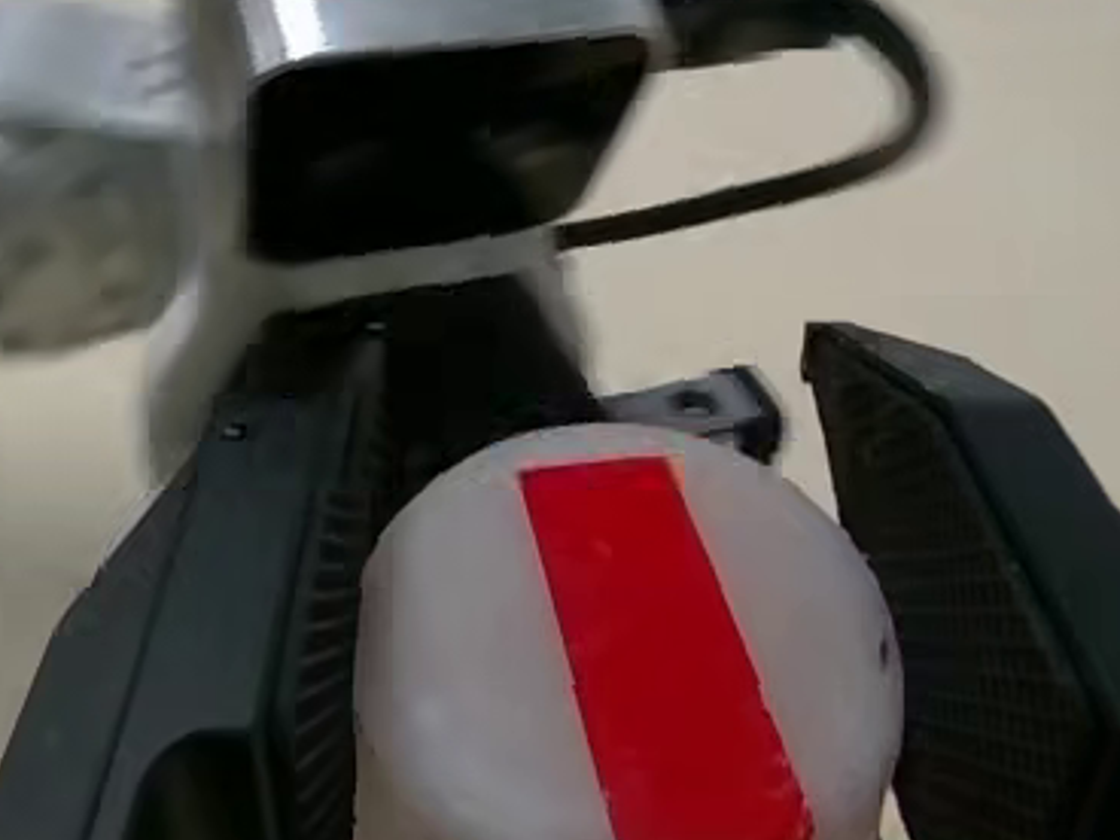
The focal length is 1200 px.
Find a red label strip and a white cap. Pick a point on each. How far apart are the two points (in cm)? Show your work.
Red label strip: pixel (695, 777), depth ≈ 7.0 cm
White cap: pixel (628, 680), depth ≈ 7.5 cm
Gap in the image plane ≈ 0.5 cm
Depth gap = 7.5 - 7.0 = 0.5 cm
Total distance = sqrt(gap in the image plane^2 + depth gap^2) = sqrt(0.5^2 + 0.5^2) = 0.7 cm
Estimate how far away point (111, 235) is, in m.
0.221
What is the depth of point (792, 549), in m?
0.082
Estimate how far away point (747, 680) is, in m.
0.075
